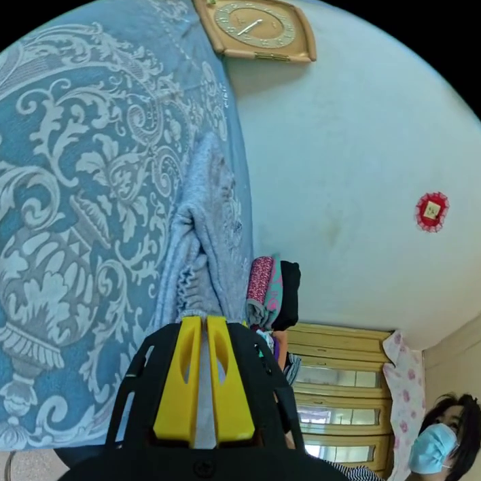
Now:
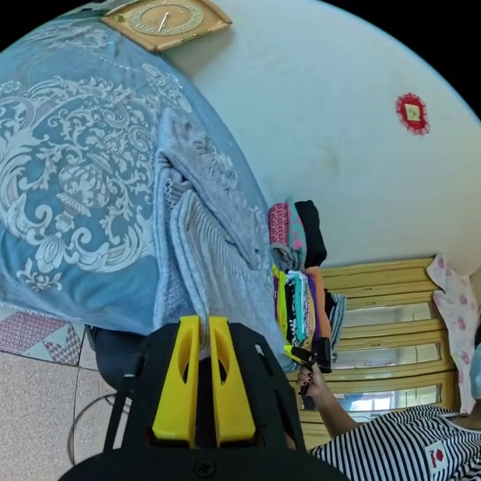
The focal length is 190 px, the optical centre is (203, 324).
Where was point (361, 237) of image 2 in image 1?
[330, 303]
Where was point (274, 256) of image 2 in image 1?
[246, 311]
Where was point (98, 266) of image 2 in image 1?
[80, 439]
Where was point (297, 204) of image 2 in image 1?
[283, 263]
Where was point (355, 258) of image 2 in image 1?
[317, 318]
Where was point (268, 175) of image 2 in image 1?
[265, 226]
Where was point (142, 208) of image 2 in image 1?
[142, 312]
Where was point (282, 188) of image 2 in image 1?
[274, 243]
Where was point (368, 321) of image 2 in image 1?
[315, 379]
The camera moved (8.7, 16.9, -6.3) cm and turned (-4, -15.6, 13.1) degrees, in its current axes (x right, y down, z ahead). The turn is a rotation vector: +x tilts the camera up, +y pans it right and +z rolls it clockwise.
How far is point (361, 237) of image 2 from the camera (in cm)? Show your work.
Same point in image 1: (330, 303)
Lens distortion: too large to triangulate
Depth by eye ≈ 129.3 cm
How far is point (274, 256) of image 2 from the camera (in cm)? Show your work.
Same point in image 1: (246, 311)
Lens distortion: too large to triangulate
Depth by eye ≈ 108.7 cm
